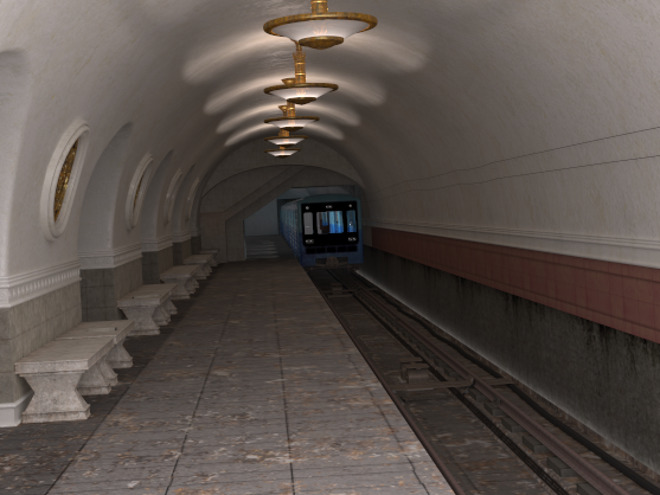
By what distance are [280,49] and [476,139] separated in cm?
313

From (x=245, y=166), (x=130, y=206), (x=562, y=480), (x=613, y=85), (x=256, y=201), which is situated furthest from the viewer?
(x=256, y=201)

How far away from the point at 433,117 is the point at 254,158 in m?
16.8

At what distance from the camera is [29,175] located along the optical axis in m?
8.97

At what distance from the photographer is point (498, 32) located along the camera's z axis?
417 inches

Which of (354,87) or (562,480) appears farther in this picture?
(354,87)

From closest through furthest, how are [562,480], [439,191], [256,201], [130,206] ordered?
[562,480]
[130,206]
[439,191]
[256,201]

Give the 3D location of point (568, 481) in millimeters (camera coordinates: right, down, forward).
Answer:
(2230, 2188, 9992)

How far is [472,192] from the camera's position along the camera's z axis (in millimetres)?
17041

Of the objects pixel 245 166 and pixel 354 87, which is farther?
pixel 245 166

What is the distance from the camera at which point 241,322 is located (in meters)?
15.8

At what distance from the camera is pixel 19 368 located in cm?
870

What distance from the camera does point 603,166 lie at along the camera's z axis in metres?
10.3

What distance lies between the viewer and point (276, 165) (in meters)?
33.4

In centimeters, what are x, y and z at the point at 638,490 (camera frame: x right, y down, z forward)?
(276, 218, 957)

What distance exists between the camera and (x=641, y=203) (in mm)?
9561

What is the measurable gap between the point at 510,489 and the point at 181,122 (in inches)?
375

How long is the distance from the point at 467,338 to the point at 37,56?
1282 centimetres

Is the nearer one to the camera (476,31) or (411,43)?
(476,31)

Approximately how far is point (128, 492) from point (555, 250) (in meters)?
7.42

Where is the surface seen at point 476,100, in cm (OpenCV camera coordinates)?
(191, -192, 1364)

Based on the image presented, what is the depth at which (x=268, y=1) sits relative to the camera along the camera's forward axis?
11508mm

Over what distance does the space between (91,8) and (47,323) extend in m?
3.47
